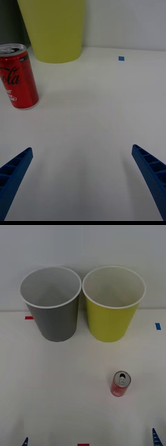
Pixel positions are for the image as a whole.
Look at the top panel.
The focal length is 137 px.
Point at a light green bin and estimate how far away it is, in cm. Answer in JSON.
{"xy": [52, 27], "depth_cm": 34.7}
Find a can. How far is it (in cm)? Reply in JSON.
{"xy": [18, 80], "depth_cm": 21.3}
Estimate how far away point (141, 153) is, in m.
0.128
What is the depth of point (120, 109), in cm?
26.0
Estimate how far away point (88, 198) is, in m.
0.149
